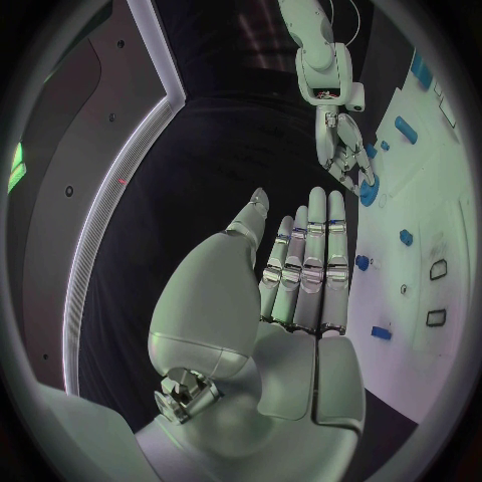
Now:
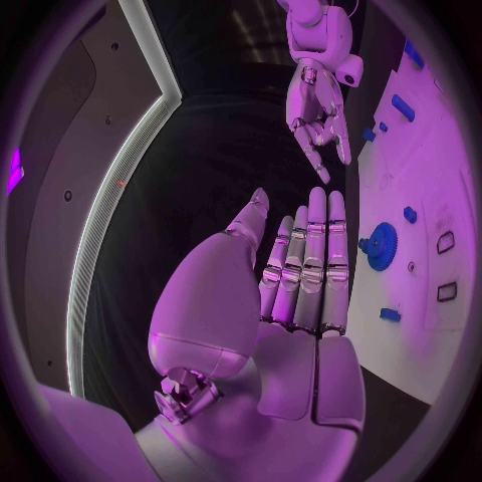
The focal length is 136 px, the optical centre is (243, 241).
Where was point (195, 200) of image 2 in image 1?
[196, 203]
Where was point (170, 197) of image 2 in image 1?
[171, 198]
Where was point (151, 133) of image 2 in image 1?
[154, 132]
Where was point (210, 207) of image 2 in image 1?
[211, 210]
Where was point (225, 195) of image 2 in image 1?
[226, 199]
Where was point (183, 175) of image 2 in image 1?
[185, 177]
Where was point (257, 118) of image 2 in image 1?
[260, 124]
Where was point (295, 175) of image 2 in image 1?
[296, 182]
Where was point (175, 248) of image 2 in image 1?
[175, 250]
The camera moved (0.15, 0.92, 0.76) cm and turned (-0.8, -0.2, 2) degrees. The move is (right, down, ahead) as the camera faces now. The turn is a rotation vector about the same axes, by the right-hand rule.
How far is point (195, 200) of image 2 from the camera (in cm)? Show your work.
In image 1: (196, 203)
Lens distortion: too large to triangulate
Depth ≈ 70.6 cm
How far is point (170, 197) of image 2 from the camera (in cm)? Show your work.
In image 1: (171, 198)
Lens distortion: too large to triangulate
Depth ≈ 75.6 cm
